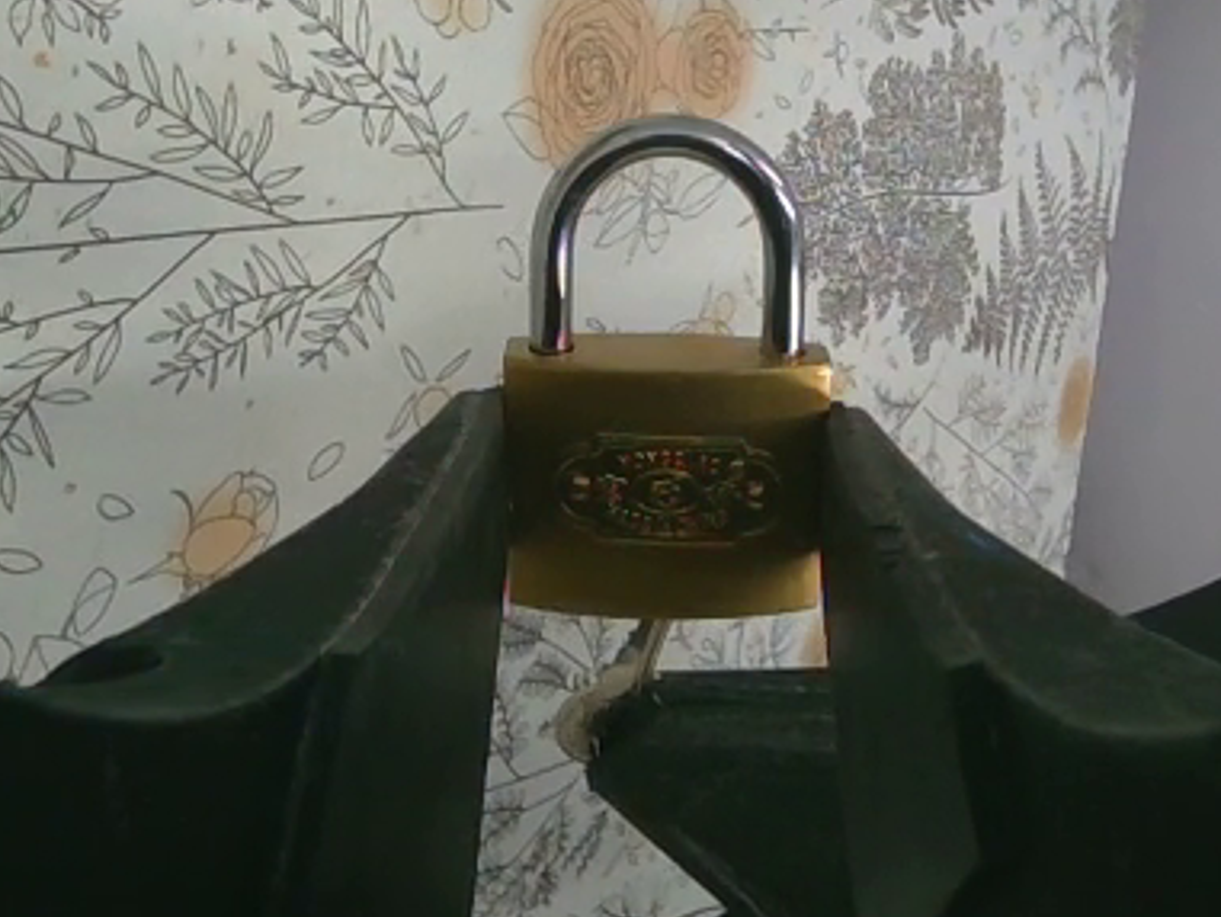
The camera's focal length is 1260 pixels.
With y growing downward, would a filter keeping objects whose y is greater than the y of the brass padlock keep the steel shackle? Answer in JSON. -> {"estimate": "no"}
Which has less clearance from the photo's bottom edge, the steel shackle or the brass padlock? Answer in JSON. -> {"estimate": "the brass padlock"}
